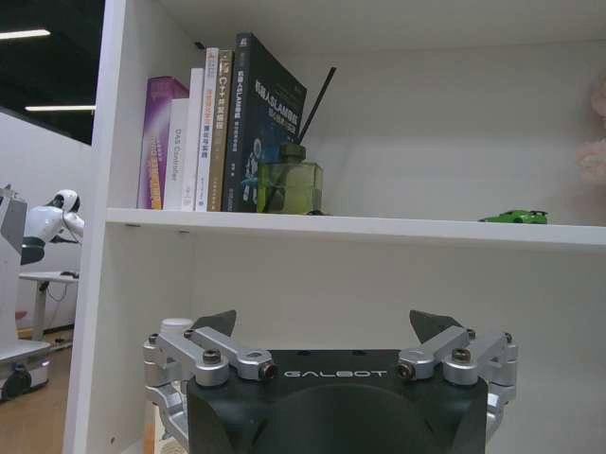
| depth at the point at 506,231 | 373 millimeters |
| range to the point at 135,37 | 512 millimeters |
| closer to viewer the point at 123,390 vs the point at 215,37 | The point at 123,390 |
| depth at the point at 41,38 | 4746 millimeters |
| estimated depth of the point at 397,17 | 552 millimeters |
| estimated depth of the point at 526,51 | 596 millimeters |
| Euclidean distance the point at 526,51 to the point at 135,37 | 603 millimeters |
